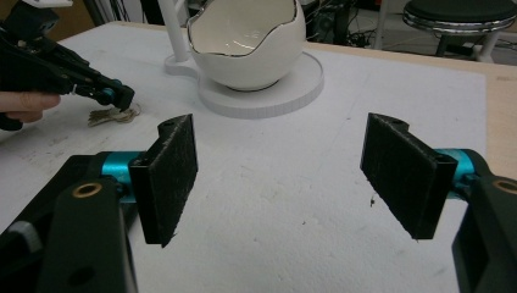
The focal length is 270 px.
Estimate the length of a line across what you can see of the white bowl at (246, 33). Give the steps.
Actual span ≈ 12.2 cm
Edges: (190, 45), (301, 45)
Span in the image = 301 - 190 = 111 px
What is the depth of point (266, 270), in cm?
17.5
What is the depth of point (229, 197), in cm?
22.3
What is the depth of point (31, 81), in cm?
25.4
